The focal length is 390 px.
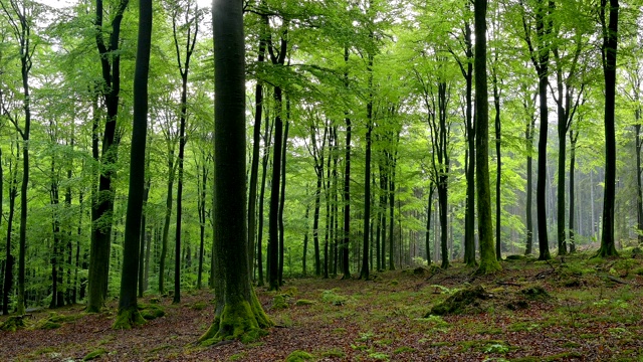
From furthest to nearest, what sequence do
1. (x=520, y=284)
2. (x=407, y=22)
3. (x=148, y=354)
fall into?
(x=407, y=22)
(x=520, y=284)
(x=148, y=354)

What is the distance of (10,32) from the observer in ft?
56.5

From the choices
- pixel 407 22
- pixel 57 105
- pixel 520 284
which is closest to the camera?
pixel 520 284

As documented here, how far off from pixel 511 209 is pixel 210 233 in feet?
175

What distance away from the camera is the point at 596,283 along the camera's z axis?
341 inches

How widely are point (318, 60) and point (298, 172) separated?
26.4 feet

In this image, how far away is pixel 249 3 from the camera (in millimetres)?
11062

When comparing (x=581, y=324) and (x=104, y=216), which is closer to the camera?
(x=581, y=324)

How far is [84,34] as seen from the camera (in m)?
13.0

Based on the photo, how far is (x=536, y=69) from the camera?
15.8m

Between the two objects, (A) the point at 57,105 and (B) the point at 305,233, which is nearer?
(A) the point at 57,105

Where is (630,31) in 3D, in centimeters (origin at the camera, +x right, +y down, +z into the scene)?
(1070, -517, 1343)

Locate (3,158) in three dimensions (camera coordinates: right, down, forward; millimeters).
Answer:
(-19202, -1365, 23406)

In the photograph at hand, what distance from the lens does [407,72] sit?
1817 cm

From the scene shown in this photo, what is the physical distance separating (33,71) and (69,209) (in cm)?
881

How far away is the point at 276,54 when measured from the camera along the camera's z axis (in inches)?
647

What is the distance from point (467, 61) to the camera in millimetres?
13414

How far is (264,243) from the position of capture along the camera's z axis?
32062mm

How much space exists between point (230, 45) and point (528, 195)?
20.0 m

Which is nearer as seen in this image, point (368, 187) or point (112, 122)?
point (112, 122)

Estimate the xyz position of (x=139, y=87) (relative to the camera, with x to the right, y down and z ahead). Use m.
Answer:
(-5.09, -2.60, 10.83)

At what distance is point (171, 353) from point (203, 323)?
402 centimetres

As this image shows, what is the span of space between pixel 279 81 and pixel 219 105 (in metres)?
2.57
